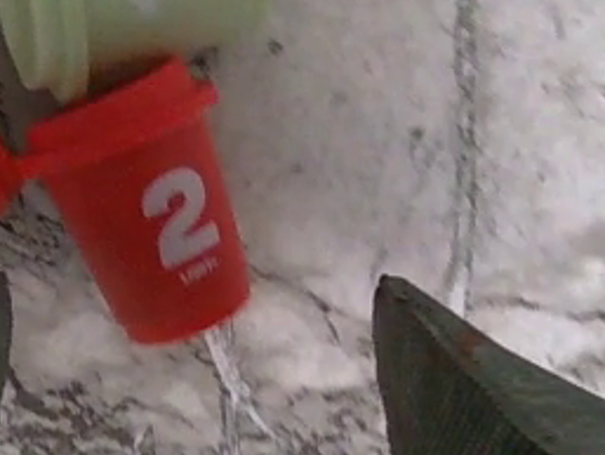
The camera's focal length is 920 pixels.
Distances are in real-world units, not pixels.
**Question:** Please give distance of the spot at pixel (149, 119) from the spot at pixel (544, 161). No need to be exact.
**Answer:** The distance is about 3 in.

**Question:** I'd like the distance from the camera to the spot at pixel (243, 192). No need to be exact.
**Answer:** The camera is 7 in from the spot at pixel (243, 192).

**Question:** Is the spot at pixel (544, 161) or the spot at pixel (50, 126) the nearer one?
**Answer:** The closer one is the spot at pixel (50, 126).

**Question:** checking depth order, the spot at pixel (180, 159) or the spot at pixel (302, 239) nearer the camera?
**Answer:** The spot at pixel (180, 159) is nearer.

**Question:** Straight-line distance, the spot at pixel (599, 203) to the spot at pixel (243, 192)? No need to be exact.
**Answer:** About 3 in, straight-line.

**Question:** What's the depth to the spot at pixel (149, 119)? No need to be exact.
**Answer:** Close to 6 in.

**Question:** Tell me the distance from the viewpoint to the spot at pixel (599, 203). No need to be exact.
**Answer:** 8 in or so.

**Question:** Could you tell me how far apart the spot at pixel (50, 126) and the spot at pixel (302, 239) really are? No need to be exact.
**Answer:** About 2 in.

